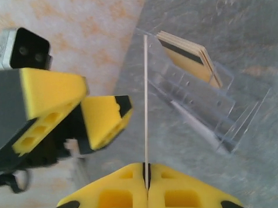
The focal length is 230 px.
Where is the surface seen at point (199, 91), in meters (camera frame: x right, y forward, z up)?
(0.095, 0.354, 0.020)

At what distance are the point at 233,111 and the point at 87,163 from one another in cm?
48.4

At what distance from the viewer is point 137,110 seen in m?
0.500

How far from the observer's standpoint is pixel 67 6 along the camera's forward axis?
577 mm

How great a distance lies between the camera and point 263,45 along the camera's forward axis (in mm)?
278

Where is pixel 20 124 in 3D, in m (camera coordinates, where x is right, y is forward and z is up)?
(-0.069, 0.137, -0.012)

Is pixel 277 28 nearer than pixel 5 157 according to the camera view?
No

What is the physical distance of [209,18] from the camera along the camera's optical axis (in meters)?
0.367

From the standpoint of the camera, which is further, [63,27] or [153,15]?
[63,27]

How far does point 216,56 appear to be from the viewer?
340 millimetres

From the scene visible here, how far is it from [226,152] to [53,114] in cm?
22.8

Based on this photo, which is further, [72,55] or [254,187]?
[72,55]

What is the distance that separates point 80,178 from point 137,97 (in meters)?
0.326

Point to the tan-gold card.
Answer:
[146,97]

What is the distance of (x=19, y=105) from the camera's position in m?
0.140

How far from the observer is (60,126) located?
9.27 inches

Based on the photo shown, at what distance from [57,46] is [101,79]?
6.07 inches

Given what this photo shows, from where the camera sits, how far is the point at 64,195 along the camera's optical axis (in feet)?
2.490
